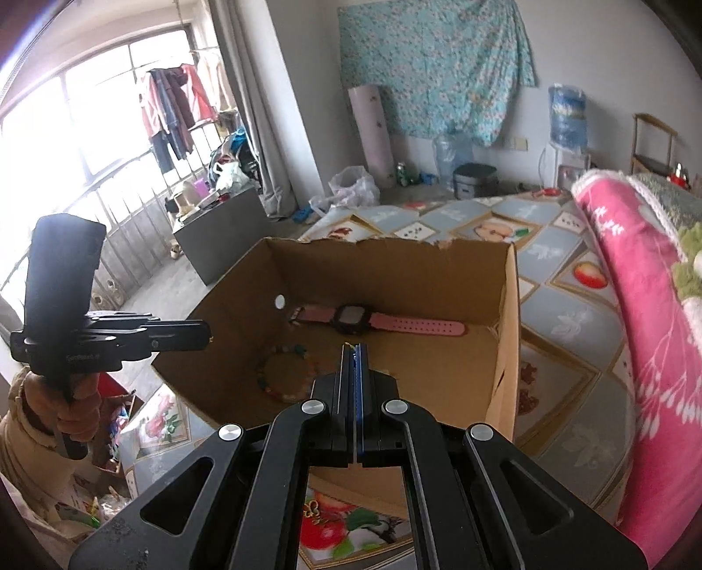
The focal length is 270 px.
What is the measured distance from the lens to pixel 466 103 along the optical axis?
4.449 feet

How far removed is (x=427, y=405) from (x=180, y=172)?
2.734 m

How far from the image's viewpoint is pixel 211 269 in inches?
57.15

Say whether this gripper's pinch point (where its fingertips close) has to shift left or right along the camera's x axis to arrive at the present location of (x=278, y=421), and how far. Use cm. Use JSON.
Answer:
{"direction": "left", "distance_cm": 2.5}

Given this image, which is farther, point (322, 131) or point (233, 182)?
point (322, 131)

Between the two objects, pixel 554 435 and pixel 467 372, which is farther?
pixel 467 372

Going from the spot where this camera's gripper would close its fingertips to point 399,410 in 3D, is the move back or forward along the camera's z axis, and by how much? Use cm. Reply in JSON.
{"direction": "back", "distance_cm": 5.2}

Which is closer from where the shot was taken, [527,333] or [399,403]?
[399,403]

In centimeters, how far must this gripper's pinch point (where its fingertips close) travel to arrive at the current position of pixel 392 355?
16.7

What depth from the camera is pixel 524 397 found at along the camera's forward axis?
0.207 metres

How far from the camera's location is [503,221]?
43.8cm

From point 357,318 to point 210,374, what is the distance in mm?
190

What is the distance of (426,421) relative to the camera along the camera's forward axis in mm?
72

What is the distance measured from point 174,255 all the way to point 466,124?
2516 millimetres

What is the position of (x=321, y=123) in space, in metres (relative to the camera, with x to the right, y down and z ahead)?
(-0.244, -1.095, 1.542)

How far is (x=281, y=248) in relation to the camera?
0.331m

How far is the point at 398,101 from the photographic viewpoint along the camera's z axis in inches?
61.11

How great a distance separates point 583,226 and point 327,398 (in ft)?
1.605

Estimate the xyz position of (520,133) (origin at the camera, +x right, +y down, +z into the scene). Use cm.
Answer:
(106.3, -102.0, 131.8)

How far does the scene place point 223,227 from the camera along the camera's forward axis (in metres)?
1.375

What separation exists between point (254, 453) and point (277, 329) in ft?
1.013

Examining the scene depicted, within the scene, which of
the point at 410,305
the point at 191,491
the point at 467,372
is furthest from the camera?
the point at 410,305

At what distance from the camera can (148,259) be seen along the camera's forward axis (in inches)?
74.75

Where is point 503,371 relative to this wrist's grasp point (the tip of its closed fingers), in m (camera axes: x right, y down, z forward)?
(0.107, 0.026, 0.044)

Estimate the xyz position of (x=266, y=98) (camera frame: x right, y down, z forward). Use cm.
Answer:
(-59.3, -122.9, 135.5)

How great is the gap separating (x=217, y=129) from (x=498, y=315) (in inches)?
116.90

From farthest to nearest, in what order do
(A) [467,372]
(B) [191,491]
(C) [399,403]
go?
(A) [467,372] → (C) [399,403] → (B) [191,491]
